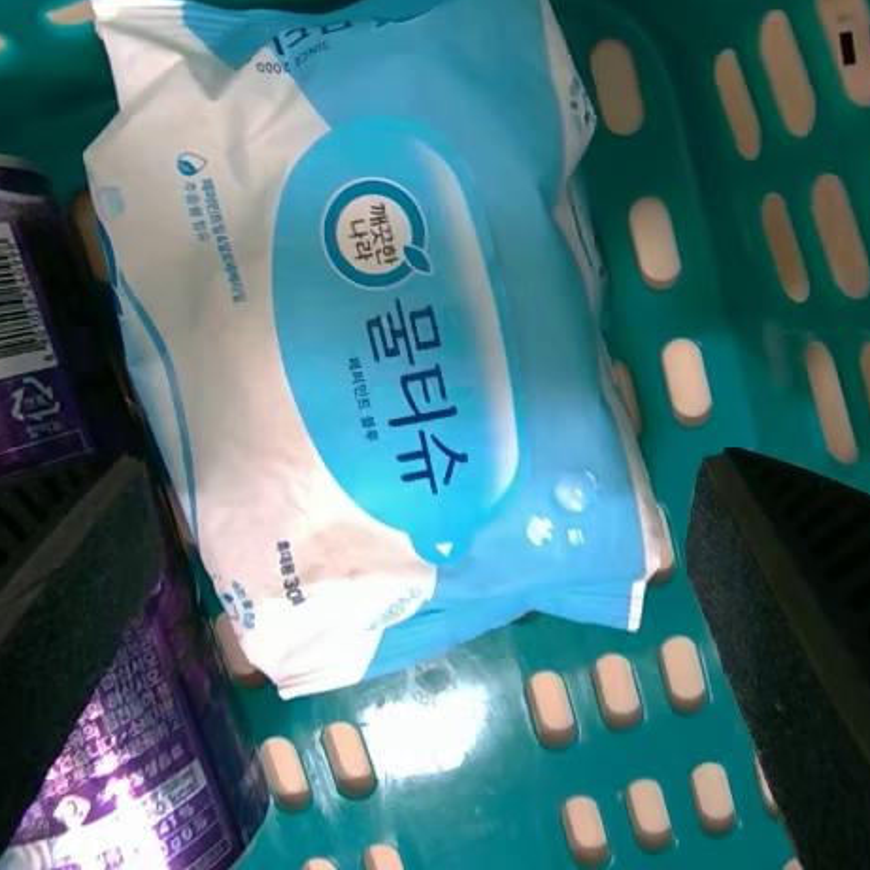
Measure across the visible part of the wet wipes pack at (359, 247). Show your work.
Physical span ≈ 13.4 cm
Endpoints: (319, 15), (431, 655)
Apparent span = √((431 − 319)² + (655 − 15)²) = 650 px
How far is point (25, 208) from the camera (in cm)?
14.0
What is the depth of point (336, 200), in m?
0.135
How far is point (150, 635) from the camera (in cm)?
14.8
